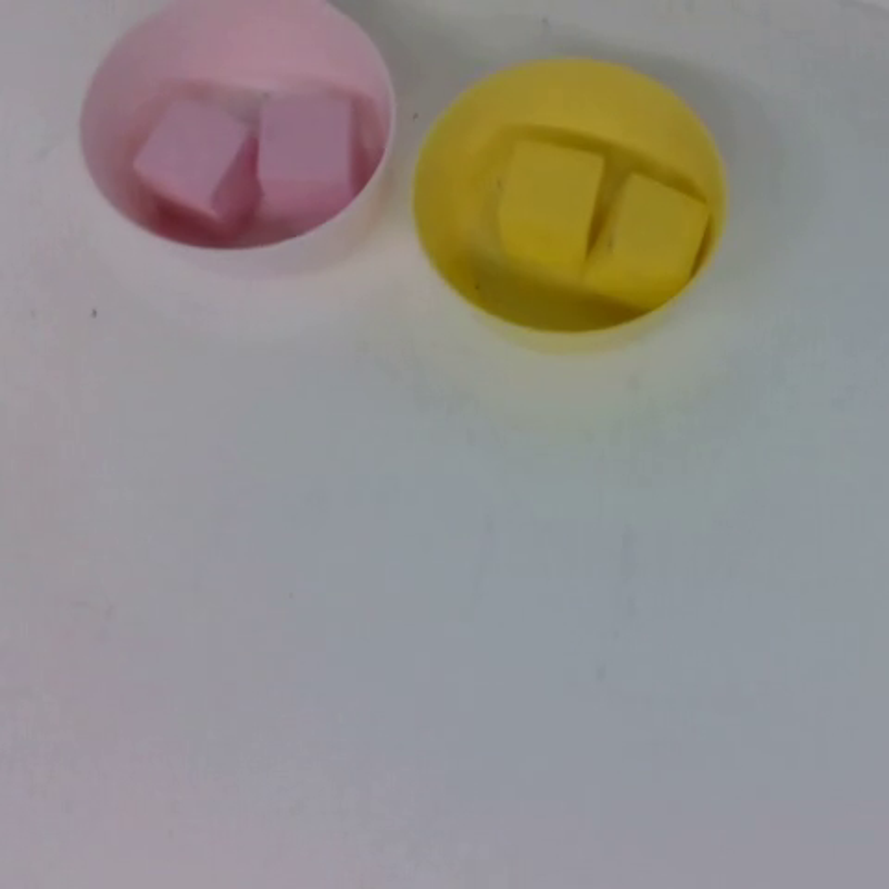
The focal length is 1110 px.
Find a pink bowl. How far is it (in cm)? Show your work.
Position in the image: (112, 102)
Edges: (82, 125), (395, 125)
Size in pixels = 395 - 82 = 313 px
Physical size: about 11.9 cm
Depth = focal length * physical size / size in pixels = 1110 * 11.9 / 313 = 42.2 cm
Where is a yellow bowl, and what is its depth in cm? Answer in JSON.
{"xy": [445, 241], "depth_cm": 45.8}
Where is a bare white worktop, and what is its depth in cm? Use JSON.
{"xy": [558, 613], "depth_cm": 43.0}
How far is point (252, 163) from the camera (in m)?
0.46
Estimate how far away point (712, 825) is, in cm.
40.9
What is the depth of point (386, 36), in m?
0.50
